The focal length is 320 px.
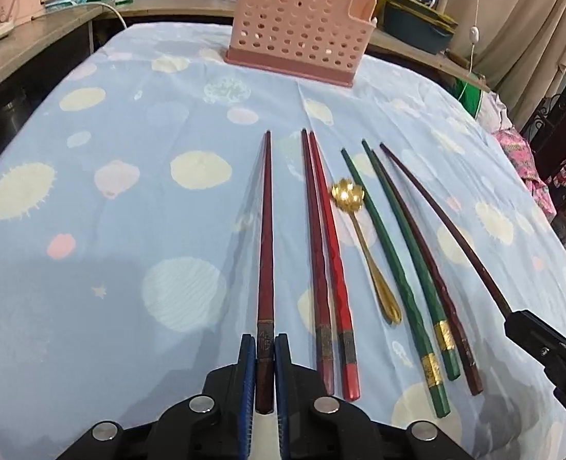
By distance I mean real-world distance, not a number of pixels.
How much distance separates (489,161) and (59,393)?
1.766 feet

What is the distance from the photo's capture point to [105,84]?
0.287 m

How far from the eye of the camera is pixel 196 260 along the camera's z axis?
0.587ft

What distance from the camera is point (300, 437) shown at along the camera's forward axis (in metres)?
0.062

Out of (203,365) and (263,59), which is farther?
(263,59)

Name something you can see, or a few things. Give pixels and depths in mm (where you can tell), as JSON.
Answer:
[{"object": "pink perforated utensil holder", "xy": [299, 37], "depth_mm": 357}, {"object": "wooden shelf", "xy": [22, 49]}, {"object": "maroon chopstick", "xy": [440, 281], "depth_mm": 210}, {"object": "gold spoon", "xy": [366, 245], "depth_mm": 219}, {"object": "dark red chopstick", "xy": [265, 235], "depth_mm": 191}]

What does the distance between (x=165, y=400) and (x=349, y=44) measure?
0.437 metres

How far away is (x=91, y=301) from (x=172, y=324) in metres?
0.049

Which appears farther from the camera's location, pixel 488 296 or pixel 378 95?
pixel 378 95

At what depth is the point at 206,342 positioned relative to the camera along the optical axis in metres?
0.149

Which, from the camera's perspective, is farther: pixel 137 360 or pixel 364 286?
pixel 364 286

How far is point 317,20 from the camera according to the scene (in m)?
0.338

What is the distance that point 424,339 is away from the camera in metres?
0.172

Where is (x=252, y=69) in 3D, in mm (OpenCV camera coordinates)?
(-35, -201, 359)

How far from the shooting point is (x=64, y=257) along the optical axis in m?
0.157

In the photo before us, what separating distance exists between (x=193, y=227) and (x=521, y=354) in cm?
27.3

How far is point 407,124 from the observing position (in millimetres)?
368

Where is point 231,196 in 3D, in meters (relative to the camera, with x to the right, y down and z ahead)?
(-0.035, -0.024, 0.218)
